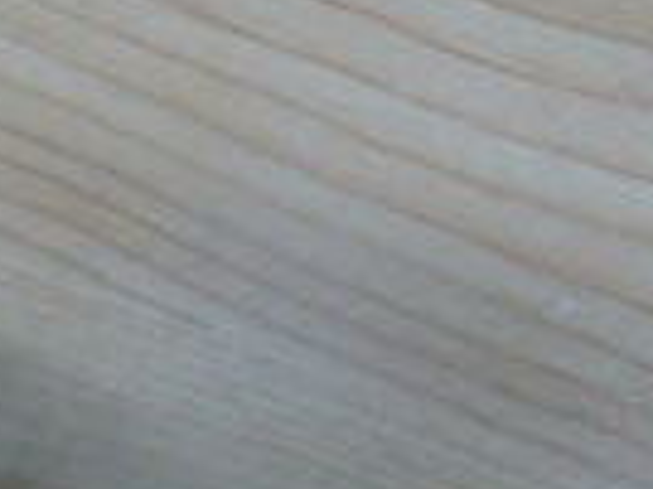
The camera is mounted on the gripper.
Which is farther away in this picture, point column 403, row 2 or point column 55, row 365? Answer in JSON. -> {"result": "point column 403, row 2"}
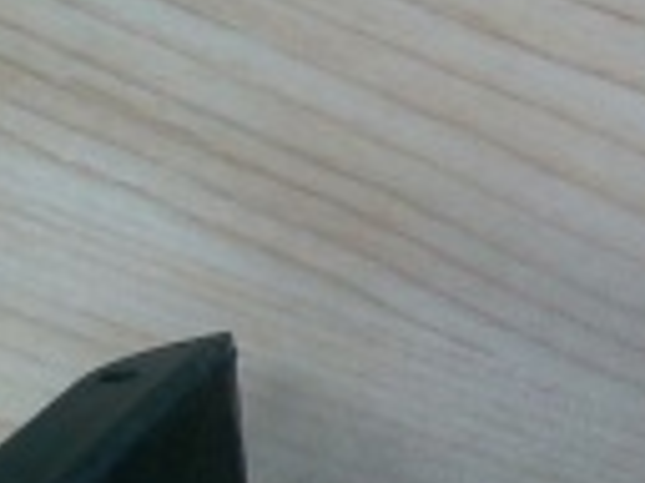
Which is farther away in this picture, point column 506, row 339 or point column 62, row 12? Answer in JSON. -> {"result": "point column 62, row 12"}
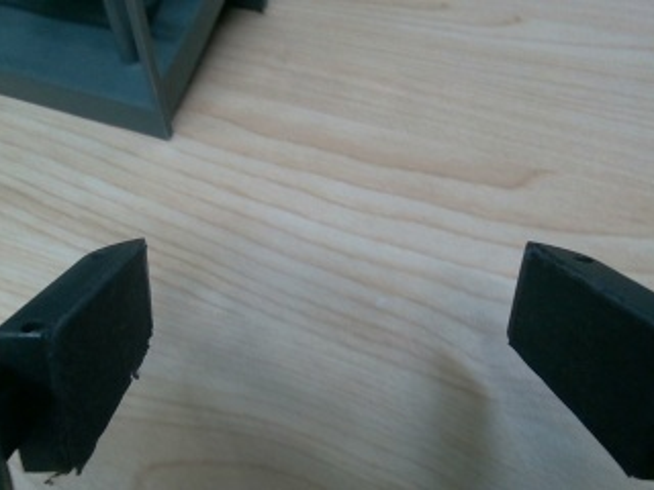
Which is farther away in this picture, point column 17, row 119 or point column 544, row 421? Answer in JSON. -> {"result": "point column 17, row 119"}
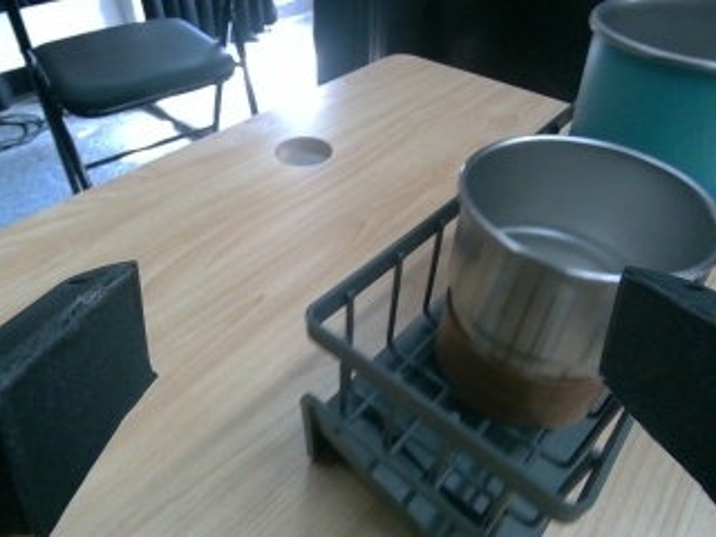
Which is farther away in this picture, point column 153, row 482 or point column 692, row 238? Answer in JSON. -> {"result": "point column 153, row 482"}
